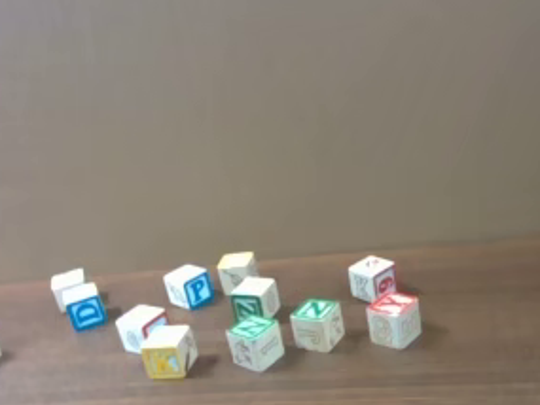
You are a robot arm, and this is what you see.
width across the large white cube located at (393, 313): 0.039 meters.
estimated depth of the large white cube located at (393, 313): 0.460 meters.
